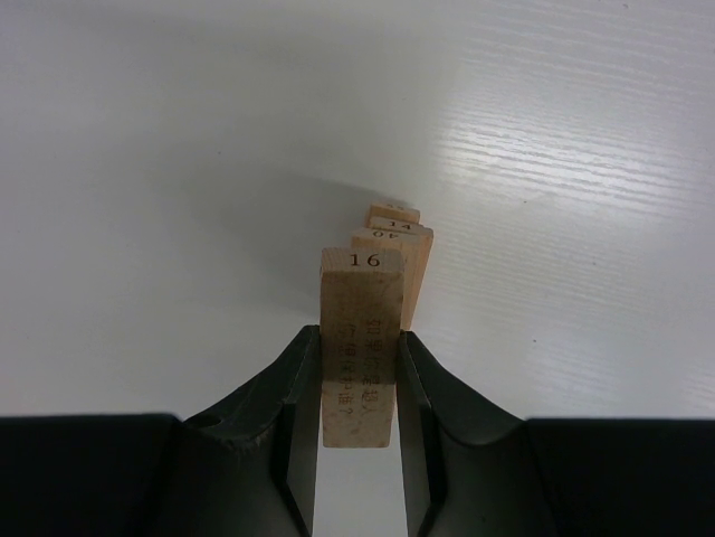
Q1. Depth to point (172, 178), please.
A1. ~243 millimetres.

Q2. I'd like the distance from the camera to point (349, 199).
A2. ~237 millimetres.

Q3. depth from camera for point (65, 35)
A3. ~224 millimetres.

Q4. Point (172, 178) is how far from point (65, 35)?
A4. ~87 millimetres.

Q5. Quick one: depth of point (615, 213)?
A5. ~226 millimetres.

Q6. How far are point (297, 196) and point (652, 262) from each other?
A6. ~193 millimetres.

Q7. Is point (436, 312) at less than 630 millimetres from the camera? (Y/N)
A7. Y.

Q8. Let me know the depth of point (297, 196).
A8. ~239 millimetres.

